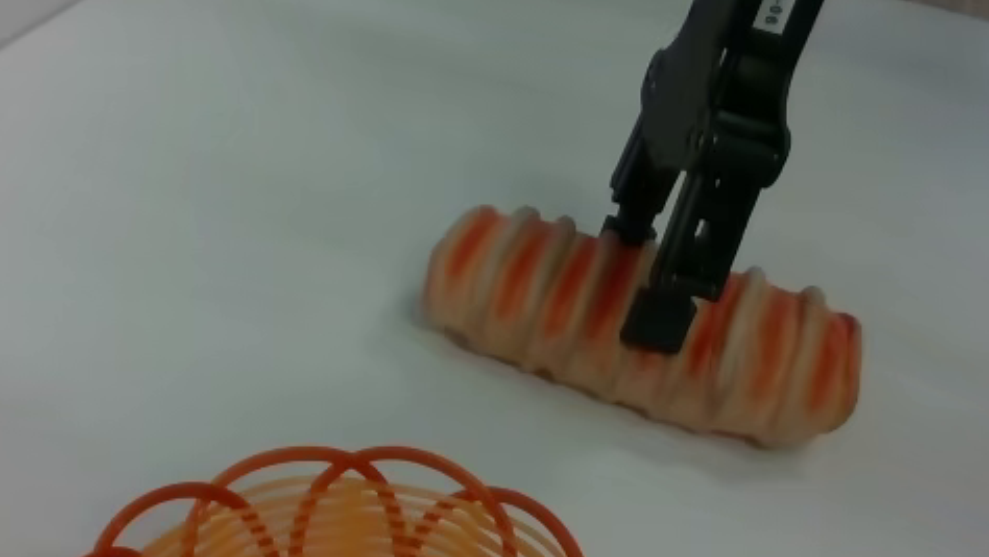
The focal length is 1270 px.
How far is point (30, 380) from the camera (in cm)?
39.0
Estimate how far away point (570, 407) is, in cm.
40.5
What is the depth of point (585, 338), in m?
0.392
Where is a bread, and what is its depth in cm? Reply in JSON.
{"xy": [526, 291], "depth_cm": 39.8}
